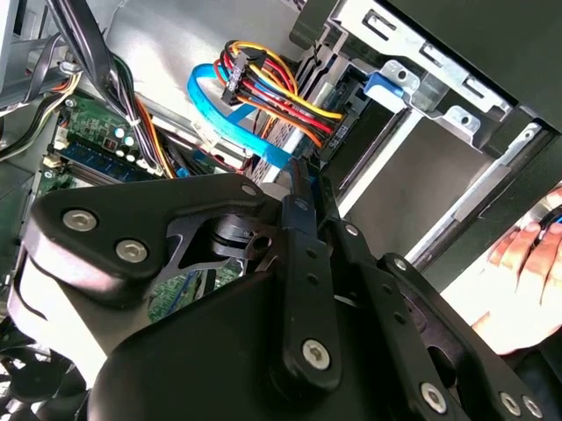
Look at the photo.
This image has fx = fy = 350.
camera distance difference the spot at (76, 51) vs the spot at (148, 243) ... 109 mm.
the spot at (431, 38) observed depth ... 122 mm.
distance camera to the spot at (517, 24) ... 117 mm.
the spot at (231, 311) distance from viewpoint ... 77 mm.
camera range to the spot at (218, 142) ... 263 mm.
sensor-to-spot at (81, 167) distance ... 291 mm.
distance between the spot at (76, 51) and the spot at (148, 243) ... 164 mm.
